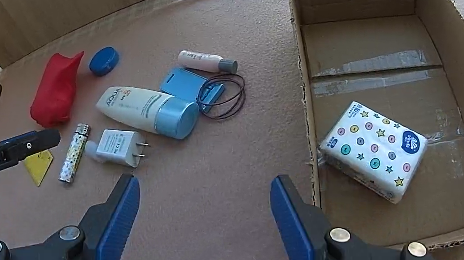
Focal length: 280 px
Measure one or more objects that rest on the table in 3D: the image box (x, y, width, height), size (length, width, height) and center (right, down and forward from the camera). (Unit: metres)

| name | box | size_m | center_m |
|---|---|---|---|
| small white bottle | [96, 87, 103, 52] | [0.128, 0.042, 0.028] | [-0.094, -0.019, 0.286] |
| white power adapter | [84, 129, 65, 39] | [0.080, 0.034, 0.022] | [-0.126, 0.022, 0.279] |
| small white bottle | [178, 50, 60, 24] | [0.071, 0.018, 0.019] | [-0.026, -0.071, 0.297] |

